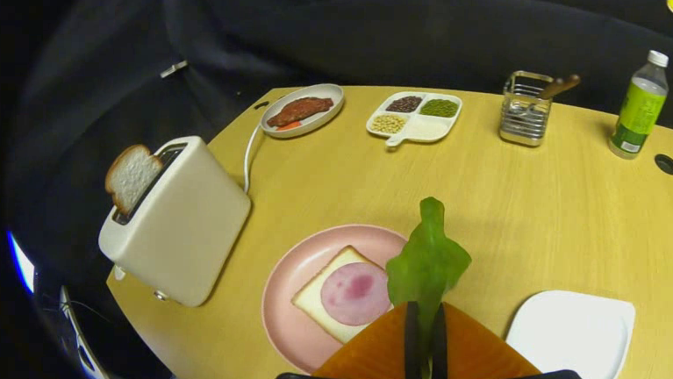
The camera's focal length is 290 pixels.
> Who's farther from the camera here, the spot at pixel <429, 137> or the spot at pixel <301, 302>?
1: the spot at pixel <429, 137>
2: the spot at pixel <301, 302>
1
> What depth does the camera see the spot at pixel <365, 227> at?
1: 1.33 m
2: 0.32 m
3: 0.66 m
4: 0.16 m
2
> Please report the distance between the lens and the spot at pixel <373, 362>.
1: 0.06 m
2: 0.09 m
2
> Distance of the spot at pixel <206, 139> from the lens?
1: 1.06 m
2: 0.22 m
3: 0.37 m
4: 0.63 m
1
